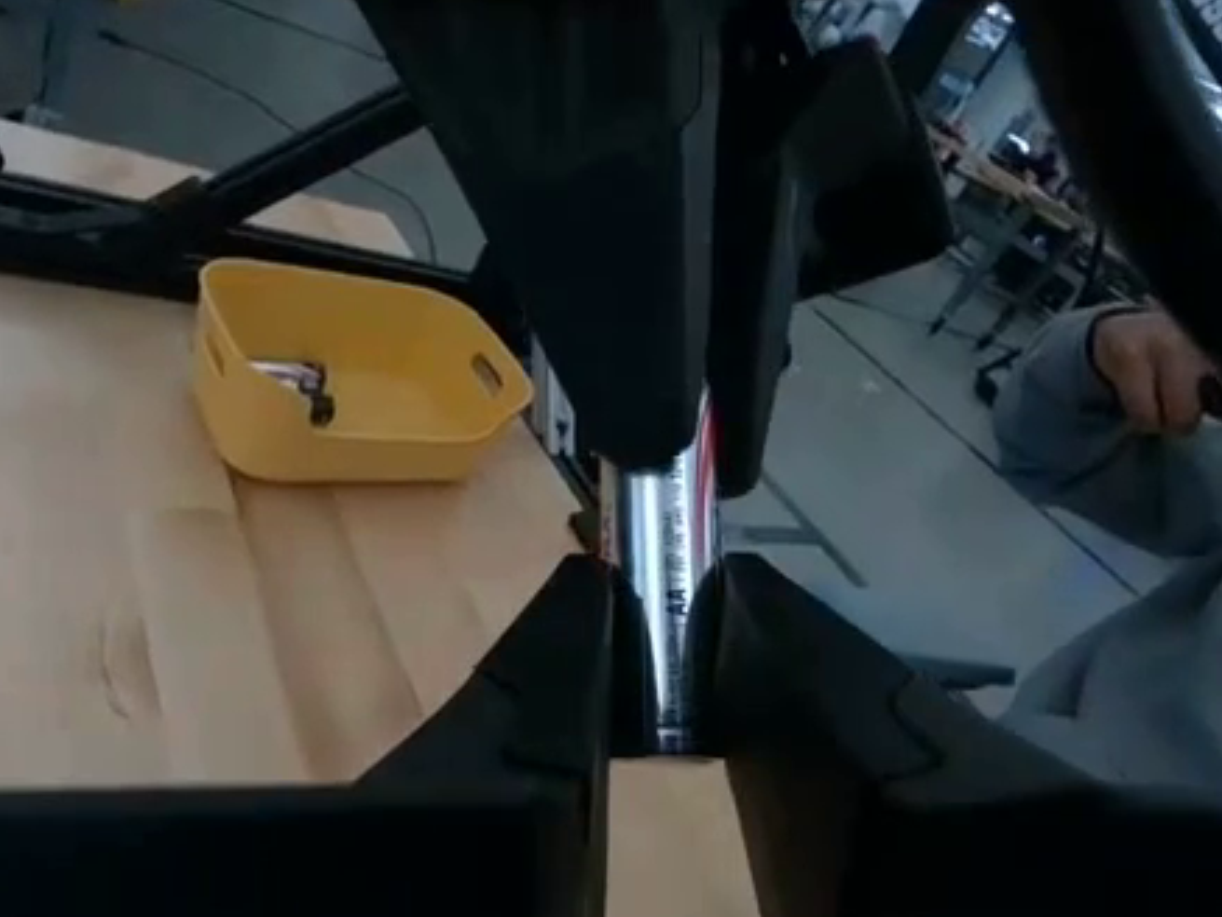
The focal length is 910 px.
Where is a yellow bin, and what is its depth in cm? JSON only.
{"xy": [429, 387], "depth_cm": 51.4}
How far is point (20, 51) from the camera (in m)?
2.58
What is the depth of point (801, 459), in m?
2.97
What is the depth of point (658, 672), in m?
0.10
